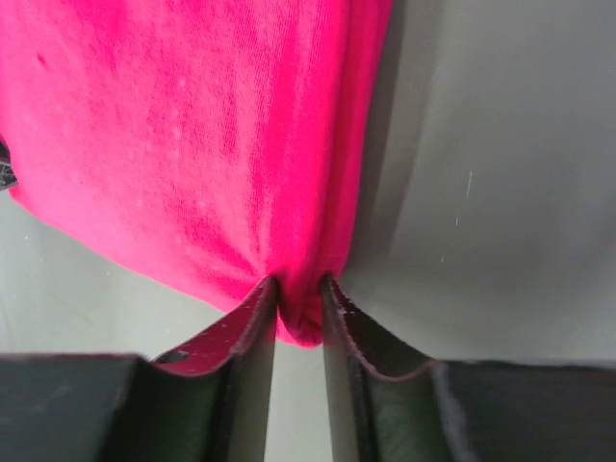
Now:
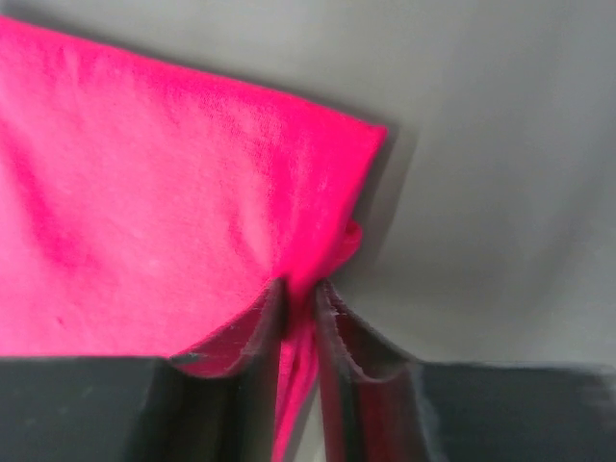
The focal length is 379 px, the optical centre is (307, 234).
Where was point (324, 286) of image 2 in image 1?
on the gripper
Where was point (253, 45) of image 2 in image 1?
out of view
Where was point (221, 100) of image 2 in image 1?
out of view
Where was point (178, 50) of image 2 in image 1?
out of view
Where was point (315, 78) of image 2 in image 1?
out of view
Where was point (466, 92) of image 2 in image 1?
out of view
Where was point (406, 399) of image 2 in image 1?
on the gripper
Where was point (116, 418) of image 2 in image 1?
on the gripper
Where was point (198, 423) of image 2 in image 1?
on the gripper
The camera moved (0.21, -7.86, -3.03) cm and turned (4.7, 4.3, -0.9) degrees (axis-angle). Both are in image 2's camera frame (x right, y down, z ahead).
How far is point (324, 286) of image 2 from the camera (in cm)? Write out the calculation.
Same point in image 1: it moves with the camera, so can't triangulate
Estimated depth ≈ 13.2 cm
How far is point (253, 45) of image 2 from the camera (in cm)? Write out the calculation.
Same point in image 1: out of view, so can't triangulate
Estimated depth ≈ 13.9 cm
